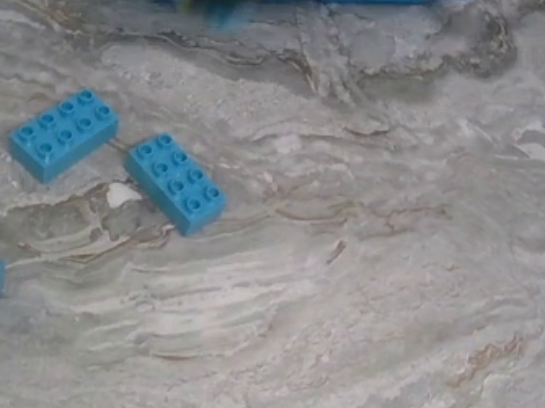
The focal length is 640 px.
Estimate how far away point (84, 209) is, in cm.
39.6
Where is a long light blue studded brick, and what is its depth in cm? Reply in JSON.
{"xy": [51, 142], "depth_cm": 39.0}
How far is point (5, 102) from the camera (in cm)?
41.7
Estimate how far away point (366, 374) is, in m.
0.400
